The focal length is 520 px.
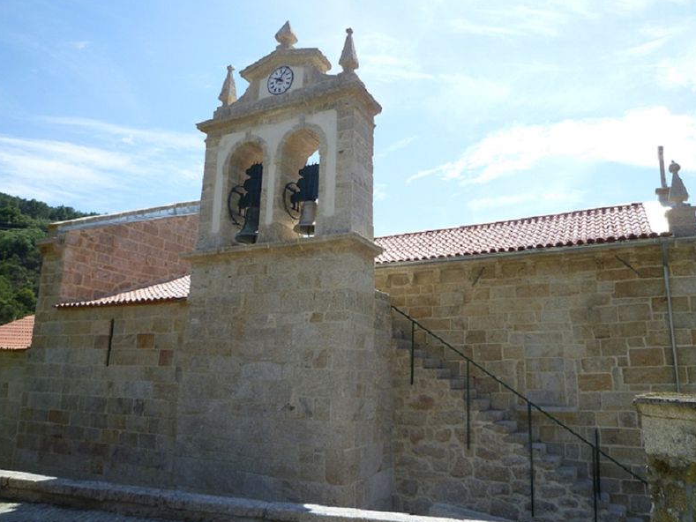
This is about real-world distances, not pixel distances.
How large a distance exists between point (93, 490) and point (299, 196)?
4.57m

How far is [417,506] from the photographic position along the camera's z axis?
751 centimetres

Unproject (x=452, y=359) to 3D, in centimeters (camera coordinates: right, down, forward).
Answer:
(182, 172, 903)

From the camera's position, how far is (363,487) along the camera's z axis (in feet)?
21.9

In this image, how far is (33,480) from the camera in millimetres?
5615

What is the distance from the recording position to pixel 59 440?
30.6 ft

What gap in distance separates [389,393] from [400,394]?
173mm

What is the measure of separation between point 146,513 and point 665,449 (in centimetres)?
455

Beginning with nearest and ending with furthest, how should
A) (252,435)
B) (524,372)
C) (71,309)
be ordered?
(252,435), (524,372), (71,309)

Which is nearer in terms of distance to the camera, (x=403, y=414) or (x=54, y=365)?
(x=403, y=414)

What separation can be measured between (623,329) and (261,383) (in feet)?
18.1

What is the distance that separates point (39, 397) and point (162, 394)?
126 inches

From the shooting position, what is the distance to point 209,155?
8381 millimetres

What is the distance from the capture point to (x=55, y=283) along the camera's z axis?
10.5m

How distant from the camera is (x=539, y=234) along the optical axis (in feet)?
30.9

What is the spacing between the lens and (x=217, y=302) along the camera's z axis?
765 centimetres

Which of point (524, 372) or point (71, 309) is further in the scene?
point (71, 309)

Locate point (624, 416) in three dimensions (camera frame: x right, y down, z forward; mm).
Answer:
(4123, 2324, 7715)

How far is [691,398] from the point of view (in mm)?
3332

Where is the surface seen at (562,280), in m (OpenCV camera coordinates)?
(3.52, 0.33, 8.48)

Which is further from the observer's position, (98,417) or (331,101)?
(98,417)

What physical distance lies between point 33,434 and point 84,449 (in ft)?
4.90

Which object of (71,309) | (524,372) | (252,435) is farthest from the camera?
(71,309)
